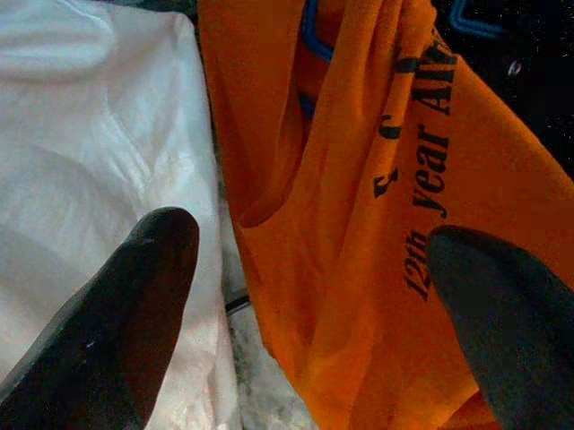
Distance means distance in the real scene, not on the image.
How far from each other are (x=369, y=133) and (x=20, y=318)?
0.565 ft

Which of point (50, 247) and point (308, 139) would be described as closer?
point (50, 247)

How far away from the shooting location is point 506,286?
0.230 ft

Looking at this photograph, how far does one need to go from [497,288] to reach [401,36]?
136 millimetres

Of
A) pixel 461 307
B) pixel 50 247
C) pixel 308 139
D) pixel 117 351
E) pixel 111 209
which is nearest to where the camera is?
pixel 117 351

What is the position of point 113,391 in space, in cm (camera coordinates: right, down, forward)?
(-2.8, 2.9, 5.8)

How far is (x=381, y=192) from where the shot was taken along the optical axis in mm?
200

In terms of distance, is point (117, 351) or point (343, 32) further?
point (343, 32)

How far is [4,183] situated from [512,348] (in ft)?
0.562

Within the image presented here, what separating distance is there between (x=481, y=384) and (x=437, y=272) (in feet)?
0.096

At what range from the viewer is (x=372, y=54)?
17.3 centimetres

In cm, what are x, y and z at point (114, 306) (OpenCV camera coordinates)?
(-2.9, 1.6, 6.1)

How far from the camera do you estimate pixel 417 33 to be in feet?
0.533

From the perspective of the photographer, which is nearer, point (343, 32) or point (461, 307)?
point (461, 307)

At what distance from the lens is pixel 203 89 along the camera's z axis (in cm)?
28.6

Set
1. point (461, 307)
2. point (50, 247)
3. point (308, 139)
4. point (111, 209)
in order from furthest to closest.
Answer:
1. point (308, 139)
2. point (111, 209)
3. point (50, 247)
4. point (461, 307)

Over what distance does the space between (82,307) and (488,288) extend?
0.077 m

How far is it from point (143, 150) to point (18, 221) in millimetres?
90

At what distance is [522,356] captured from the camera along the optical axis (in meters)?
0.065

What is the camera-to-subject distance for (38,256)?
146mm

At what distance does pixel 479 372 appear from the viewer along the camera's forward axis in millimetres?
77

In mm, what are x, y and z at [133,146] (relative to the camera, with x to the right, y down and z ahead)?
(-91, -39, 212)

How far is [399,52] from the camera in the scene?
16.9 cm
